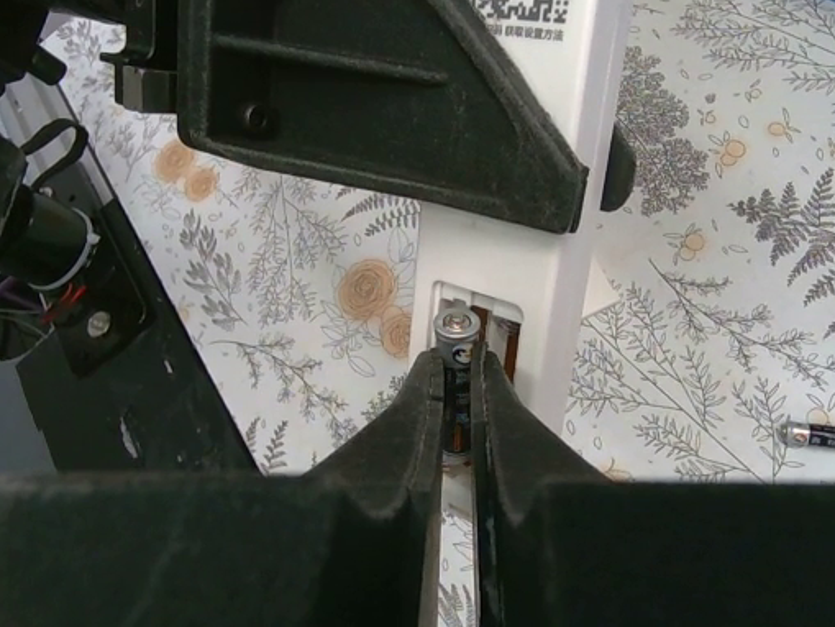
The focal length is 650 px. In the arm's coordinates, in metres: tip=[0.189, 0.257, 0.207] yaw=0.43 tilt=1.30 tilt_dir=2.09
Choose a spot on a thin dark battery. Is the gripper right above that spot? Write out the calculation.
Thin dark battery: at (456, 325)
Going straight down, the gripper lands at: (460, 365)
Offset right in the image ≈ 0.003 m
Offset up in the image ≈ 0.005 m
Image right, in the arm's axes = (cos(yaw), sin(yaw)) = (cos(0.43), sin(0.43)) = (0.909, 0.417)
Image up, in the arm's axes = (-sin(yaw), cos(yaw)) = (-0.417, 0.909)
Move = offset right × image right + offset up × image up = 0.003 × (0.909, 0.417) + 0.005 × (-0.417, 0.909) = (0.001, 0.006) m
New position = tip + move = (0.189, 0.257) + (0.001, 0.006) = (0.190, 0.263) m
Length of the move = √(0.001² + 0.006²) = 0.006 m
Lined up (within 0.02 m)? 0.006 < 0.02, so yes
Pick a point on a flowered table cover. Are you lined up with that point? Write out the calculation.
Flowered table cover: at (796, 255)
Going straight down, the gripper lands at: (460, 365)
Offset right in the image ≈ 0.111 m
Offset up in the image ≈ 0.101 m
Image right, in the arm's axes = (cos(yaw), sin(yaw)) = (cos(0.43), sin(0.43)) = (0.909, 0.417)
Image up, in the arm's axes = (-sin(yaw), cos(yaw)) = (-0.417, 0.909)
Move = offset right × image right + offset up × image up = 0.111 × (0.909, 0.417) + 0.101 × (-0.417, 0.909) = (0.059, 0.138) m
New position = tip + move = (0.189, 0.257) + (0.059, 0.138) = (0.248, 0.395) m
Length of the move = √(0.059² + 0.138²) = 0.150 m
Lined up (within 0.02 m)? 0.150 ≥ 0.02, so no
